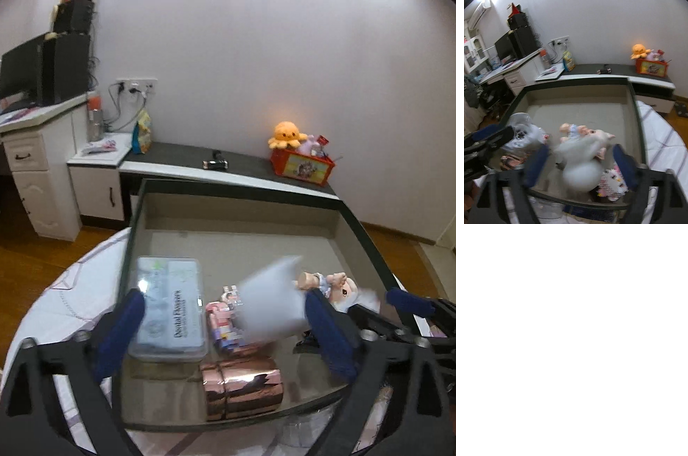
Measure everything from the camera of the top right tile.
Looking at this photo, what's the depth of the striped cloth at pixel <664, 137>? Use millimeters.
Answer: Maybe 144 mm.
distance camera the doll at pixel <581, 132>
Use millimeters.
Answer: Estimated at 150 mm.
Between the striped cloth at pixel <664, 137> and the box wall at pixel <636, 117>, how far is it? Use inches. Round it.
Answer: approx 3 in
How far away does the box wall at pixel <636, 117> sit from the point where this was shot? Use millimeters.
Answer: Estimated at 145 mm.
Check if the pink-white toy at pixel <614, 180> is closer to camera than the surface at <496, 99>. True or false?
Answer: True.
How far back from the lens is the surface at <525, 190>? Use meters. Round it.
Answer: Roughly 0.05 m.
